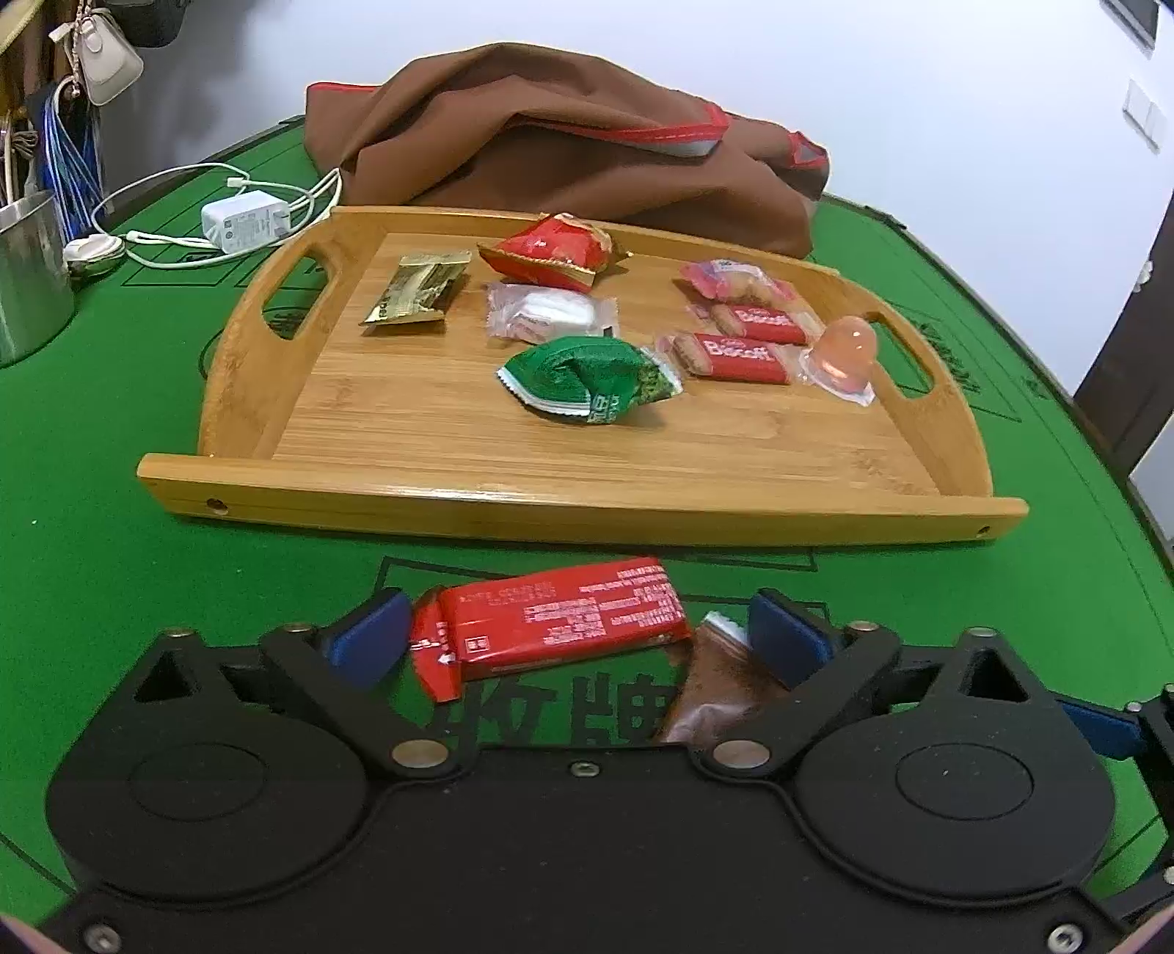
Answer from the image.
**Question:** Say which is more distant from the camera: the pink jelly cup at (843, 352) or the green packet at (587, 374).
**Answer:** The pink jelly cup, it's more distant.

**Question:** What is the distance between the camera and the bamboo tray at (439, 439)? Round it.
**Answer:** It's about 8 inches away.

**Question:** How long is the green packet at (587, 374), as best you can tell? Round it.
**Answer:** It's about 3 inches long.

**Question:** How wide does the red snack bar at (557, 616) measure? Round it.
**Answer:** My estimate is 1 inch.

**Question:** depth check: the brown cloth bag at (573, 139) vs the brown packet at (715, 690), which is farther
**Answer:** the brown cloth bag

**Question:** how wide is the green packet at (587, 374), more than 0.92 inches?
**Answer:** yep

